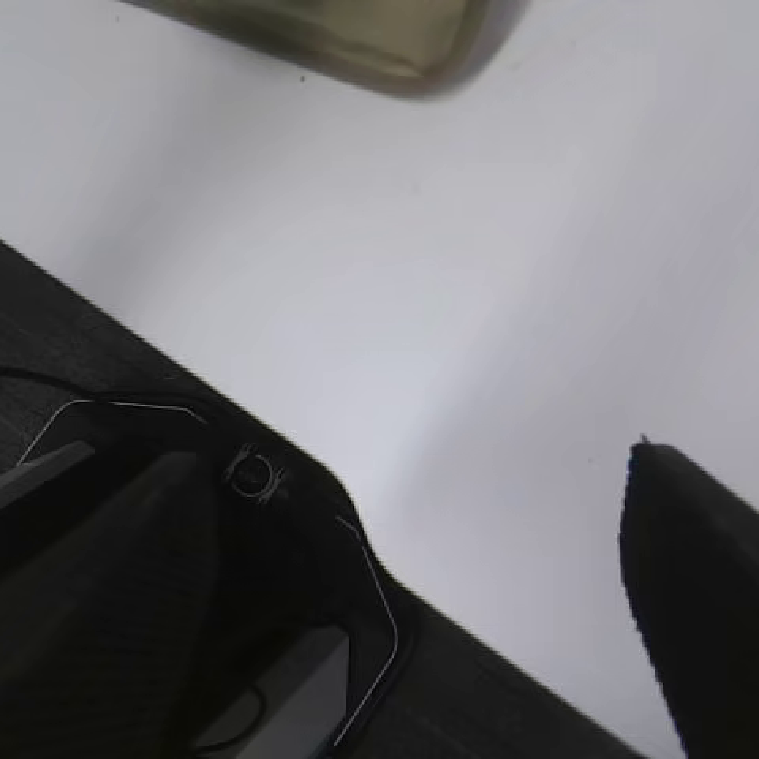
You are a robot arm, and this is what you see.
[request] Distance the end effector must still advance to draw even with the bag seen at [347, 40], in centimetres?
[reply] Roughly 31.6 centimetres ahead of the tips.
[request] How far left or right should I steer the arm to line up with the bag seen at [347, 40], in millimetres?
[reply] 30 millimetres left, roughly.
